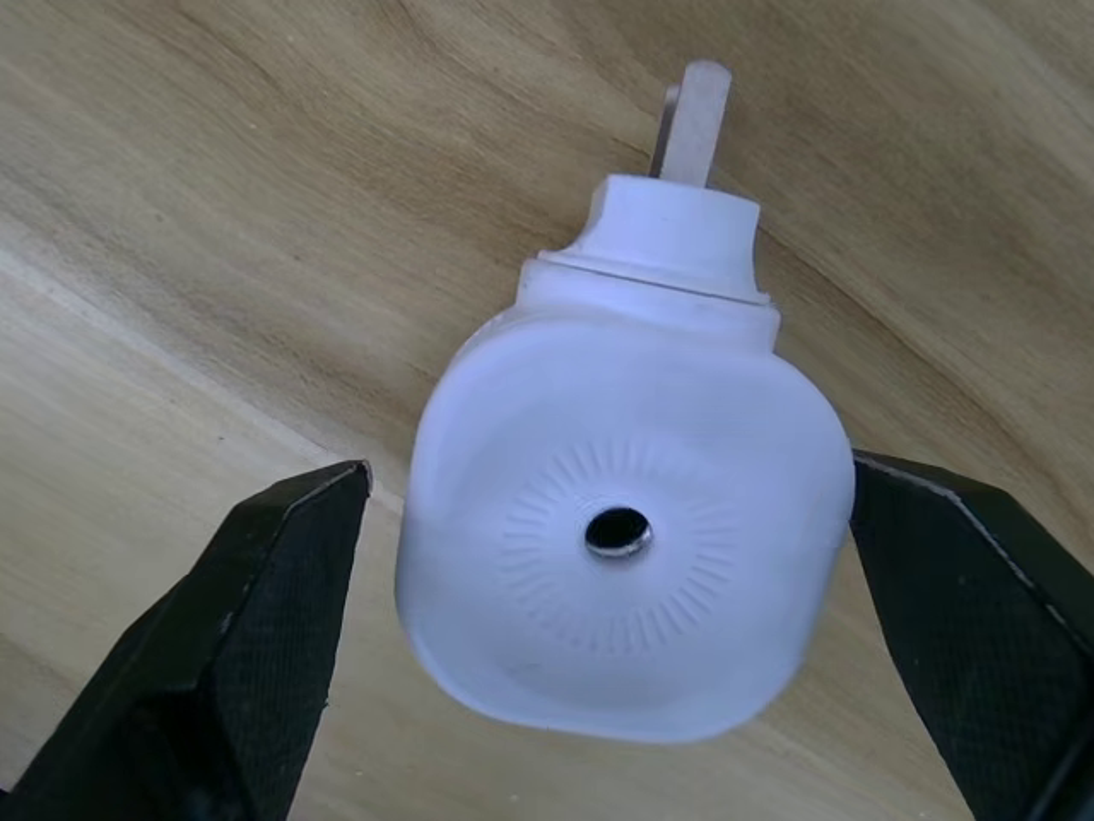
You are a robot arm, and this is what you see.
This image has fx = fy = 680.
What's your best estimate of how long the mosquito repellent heater is (metres)? Use a full sentence. The real-world length of the mosquito repellent heater comes to approximately 0.089 meters.
Does the mosquito repellent heater surpass 0.1 meters in width? Yes or no? no
How far from the camera would you say the mosquito repellent heater is (metres)? Use a full sentence. The depth of the mosquito repellent heater is 0.088 meters.
